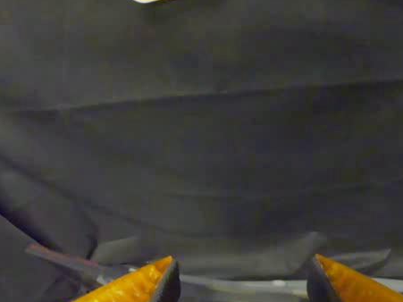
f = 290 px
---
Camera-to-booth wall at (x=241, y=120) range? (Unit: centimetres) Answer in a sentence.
I'd say 44.4 centimetres.
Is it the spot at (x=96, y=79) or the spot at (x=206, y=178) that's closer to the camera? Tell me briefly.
Looks like the spot at (x=96, y=79).
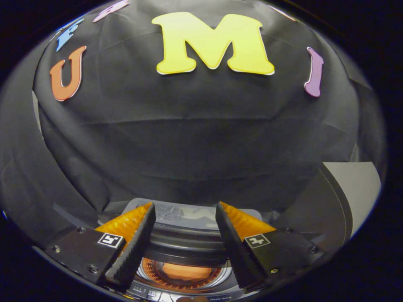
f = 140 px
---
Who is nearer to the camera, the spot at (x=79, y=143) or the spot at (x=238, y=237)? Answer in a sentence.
The spot at (x=238, y=237) is nearer.
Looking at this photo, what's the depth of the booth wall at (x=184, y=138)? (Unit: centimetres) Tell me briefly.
49.2 centimetres, roughly.
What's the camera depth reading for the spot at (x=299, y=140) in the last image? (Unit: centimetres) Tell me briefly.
Somewhere near 49.2 centimetres.
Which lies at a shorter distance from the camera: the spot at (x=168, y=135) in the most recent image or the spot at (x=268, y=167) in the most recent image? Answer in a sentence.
I'd say the spot at (x=168, y=135) in the most recent image.
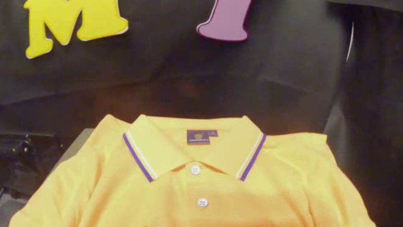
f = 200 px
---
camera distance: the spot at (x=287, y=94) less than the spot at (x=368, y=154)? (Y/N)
N.
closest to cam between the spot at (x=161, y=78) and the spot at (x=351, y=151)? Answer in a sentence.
The nearer one is the spot at (x=351, y=151).
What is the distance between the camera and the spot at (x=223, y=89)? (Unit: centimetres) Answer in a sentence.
I'd estimate 59.9 centimetres.
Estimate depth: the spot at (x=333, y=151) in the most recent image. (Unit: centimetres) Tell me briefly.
Estimated at 47.3 centimetres.
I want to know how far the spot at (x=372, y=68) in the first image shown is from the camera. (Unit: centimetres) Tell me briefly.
Close to 32.1 centimetres.
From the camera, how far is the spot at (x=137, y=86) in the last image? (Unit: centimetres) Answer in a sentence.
I'd say 57.2 centimetres.
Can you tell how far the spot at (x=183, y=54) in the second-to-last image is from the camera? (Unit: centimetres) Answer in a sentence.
Its depth is about 30.1 centimetres.
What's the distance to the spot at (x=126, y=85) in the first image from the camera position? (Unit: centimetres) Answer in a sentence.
The depth is 42.3 centimetres.
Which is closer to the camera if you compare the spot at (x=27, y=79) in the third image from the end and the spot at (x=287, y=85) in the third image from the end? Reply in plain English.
Looks like the spot at (x=287, y=85) in the third image from the end.
